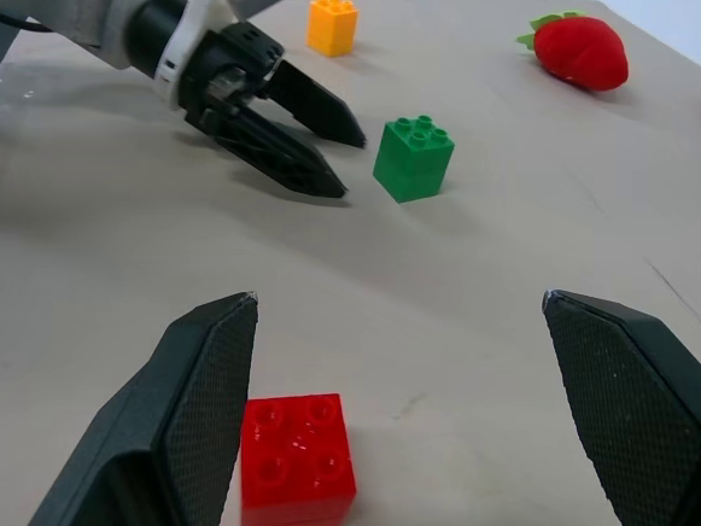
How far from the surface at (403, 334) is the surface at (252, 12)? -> 17.3 cm
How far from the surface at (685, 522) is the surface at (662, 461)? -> 0.7 cm
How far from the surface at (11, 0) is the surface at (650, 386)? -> 31.0 cm
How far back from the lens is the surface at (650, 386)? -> 6.8 cm
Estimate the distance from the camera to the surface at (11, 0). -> 23.9 cm
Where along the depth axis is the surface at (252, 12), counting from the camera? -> 23.7 cm
